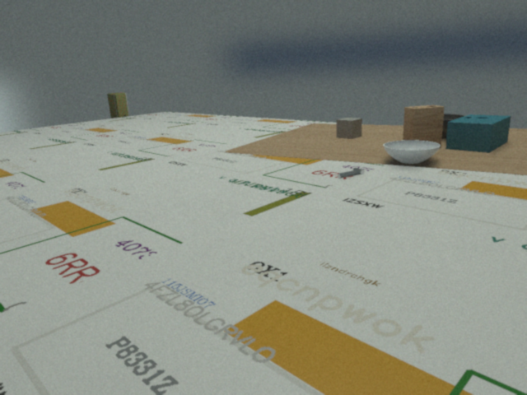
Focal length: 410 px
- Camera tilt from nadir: 73 degrees
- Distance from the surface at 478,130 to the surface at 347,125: 11 inches
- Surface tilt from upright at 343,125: 0 degrees
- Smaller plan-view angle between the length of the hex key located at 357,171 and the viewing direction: 64 degrees
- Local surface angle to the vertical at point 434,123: 0 degrees
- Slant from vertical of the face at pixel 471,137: 0 degrees
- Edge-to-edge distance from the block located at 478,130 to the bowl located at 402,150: 3 inches
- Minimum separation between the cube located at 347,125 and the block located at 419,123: 6 inches
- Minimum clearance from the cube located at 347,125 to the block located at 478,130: 8 inches
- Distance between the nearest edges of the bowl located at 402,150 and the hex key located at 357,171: 3 inches
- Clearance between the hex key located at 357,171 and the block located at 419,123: 7 inches
